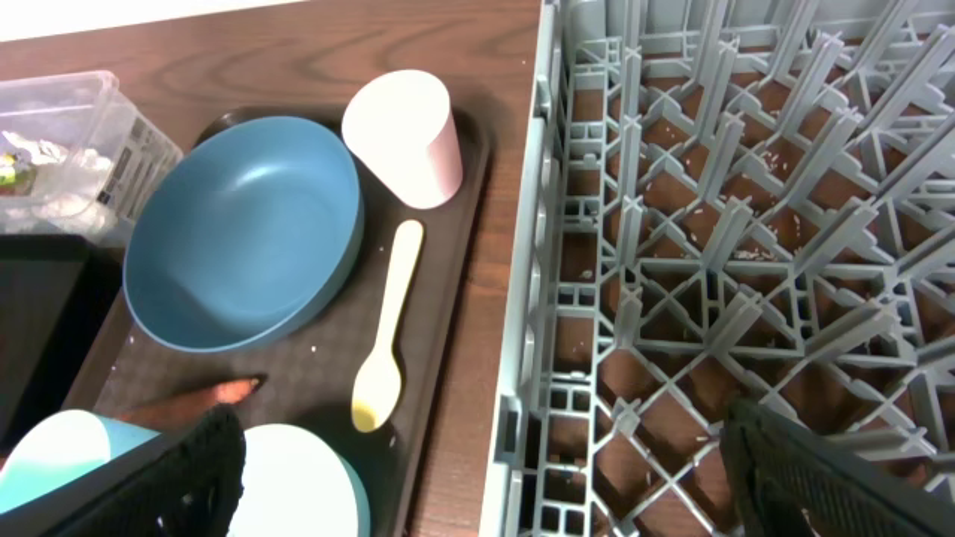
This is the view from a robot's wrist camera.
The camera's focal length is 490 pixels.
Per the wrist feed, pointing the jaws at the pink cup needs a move up.
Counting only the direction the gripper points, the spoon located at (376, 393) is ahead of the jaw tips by 19cm.
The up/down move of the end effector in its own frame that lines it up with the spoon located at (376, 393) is 14cm down.
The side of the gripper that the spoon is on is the left.
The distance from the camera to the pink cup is 33cm.
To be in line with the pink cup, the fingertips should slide 5cm to the left.
